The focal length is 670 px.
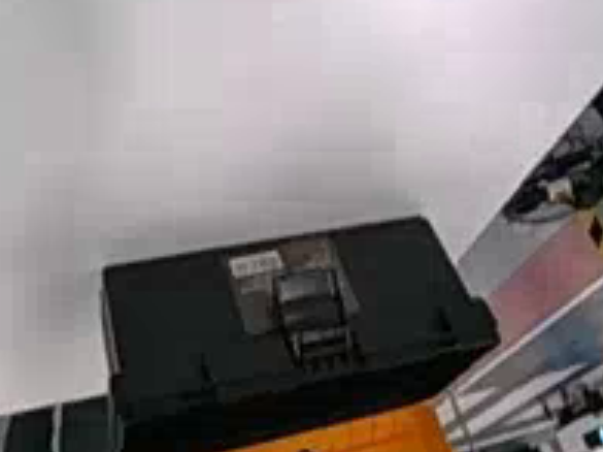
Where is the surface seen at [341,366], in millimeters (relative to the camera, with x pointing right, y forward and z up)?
(32, 572, -119)

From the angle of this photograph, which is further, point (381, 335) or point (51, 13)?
point (381, 335)

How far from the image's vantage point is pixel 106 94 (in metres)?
0.41

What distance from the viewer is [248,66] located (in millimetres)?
430

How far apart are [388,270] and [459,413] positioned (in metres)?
4.96

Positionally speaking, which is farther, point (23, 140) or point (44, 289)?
point (44, 289)

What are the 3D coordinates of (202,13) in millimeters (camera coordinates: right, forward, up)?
(-57, 381, 122)

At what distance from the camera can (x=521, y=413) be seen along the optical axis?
225.05 inches

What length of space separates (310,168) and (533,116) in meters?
0.20

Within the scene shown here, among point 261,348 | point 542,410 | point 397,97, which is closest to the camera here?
point 397,97

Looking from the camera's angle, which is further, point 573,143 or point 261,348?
point 573,143

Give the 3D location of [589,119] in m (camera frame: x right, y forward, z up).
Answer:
(0.926, 2.271, 0.348)

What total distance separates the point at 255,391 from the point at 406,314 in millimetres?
163

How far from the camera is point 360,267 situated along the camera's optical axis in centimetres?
63.5

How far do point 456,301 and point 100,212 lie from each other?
33.3cm

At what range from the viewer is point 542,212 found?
106.33 inches

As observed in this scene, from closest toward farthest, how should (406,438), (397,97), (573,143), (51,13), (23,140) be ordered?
(51,13) → (23,140) → (397,97) → (406,438) → (573,143)

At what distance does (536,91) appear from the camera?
1.870 feet

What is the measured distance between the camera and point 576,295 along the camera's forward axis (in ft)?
12.78

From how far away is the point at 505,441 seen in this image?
672.1 cm

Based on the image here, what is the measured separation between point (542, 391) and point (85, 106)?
5777mm

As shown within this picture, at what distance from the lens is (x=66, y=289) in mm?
595

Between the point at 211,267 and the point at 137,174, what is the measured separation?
0.14 meters
